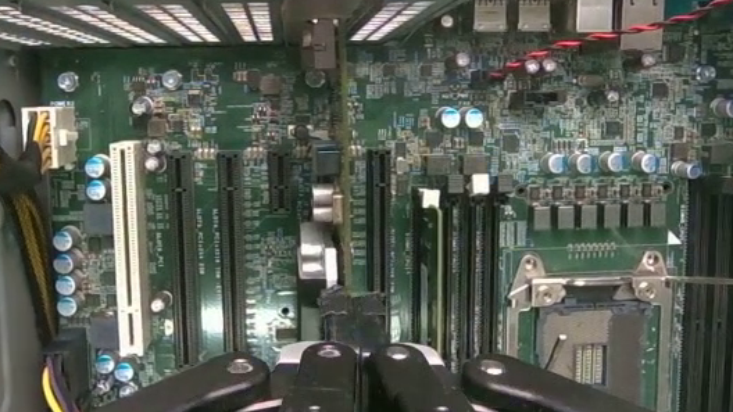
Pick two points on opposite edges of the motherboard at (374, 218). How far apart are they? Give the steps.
Actual size ≈ 27.5 cm
Edges: (53, 225), (688, 212)
Apparent size = √((688 − 53)² + (225 − 212)²) = 635 px
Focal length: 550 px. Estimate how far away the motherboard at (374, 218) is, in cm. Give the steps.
Depth = focal length × actual size ÷ apparent size = 550 × 27.5 ÷ 635 = 23.8 cm
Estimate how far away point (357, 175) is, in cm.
22.9
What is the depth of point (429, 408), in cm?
8.8
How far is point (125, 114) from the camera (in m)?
0.224
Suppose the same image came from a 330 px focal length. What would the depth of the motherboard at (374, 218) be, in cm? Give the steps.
Depth = focal length × actual size ÷ apparent size = 330 × 27.5 ÷ 635 = 14.3 cm
